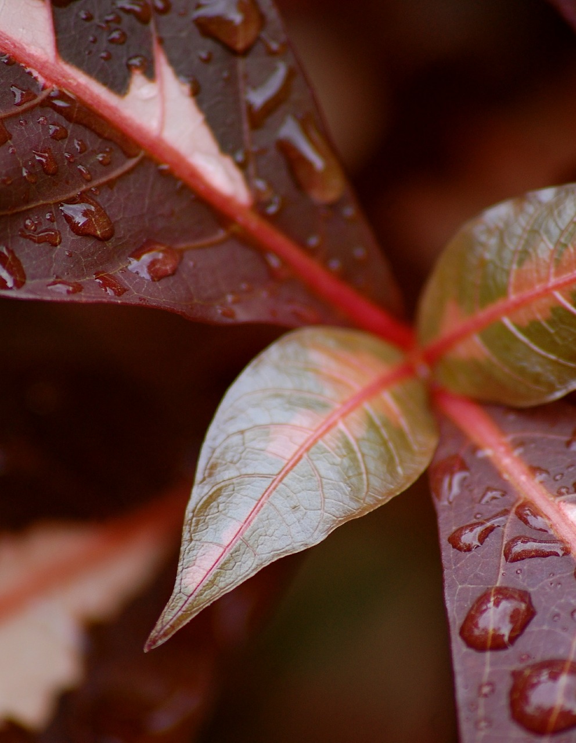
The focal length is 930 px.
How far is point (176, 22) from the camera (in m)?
0.085
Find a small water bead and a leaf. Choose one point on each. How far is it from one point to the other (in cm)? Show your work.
Small water bead: pixel (310, 159), depth: about 9.4 cm
Leaf: pixel (297, 458), depth: about 7.9 cm
Offset in the image plane: about 2.9 cm
Depth offset = 9.4 - 7.9 = 1.5 cm
Straight-line distance = sqrt(offset in the image plane^2 + depth offset^2) = sqrt(2.9^2 + 1.5^2) = 3.3 cm
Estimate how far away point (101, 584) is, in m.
0.106
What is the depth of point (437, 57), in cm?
11.9
